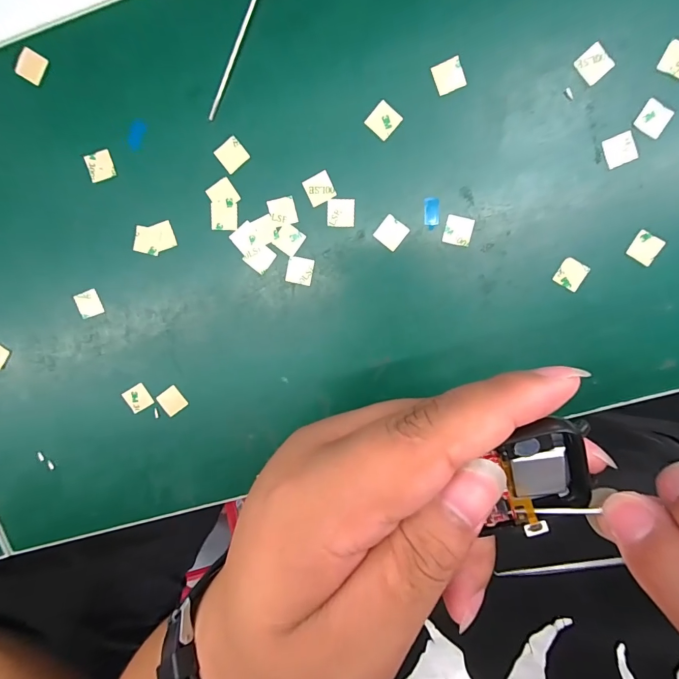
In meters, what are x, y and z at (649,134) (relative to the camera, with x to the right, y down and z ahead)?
(0.166, -0.110, 0.205)

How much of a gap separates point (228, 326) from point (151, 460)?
0.11 meters

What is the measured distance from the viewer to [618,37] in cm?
19.8

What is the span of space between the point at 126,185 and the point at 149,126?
0.04m

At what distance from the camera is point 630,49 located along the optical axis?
199 mm

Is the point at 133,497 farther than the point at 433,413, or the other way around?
the point at 133,497

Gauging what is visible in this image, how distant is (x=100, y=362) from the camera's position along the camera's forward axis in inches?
9.61

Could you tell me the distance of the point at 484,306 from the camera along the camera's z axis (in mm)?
223

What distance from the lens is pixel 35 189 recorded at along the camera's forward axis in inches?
8.98

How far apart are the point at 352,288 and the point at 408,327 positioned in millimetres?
41

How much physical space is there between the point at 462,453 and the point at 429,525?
0.90 inches

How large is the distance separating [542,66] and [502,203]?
0.07 metres

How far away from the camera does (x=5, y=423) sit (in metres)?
0.25

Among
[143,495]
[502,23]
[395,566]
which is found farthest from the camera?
[143,495]

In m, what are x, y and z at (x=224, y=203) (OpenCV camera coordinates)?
(-0.067, -0.080, 0.223)

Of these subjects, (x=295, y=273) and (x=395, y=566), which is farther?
(x=295, y=273)

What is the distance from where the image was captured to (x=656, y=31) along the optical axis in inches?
7.76

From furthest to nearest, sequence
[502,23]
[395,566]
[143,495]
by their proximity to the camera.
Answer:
[143,495]
[502,23]
[395,566]

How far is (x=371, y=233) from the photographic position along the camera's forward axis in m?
0.22

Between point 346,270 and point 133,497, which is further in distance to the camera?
point 133,497

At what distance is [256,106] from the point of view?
213 millimetres

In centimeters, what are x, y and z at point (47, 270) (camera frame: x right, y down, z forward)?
(-18.0, -4.3, 23.5)

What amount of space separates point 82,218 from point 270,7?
0.522 ft
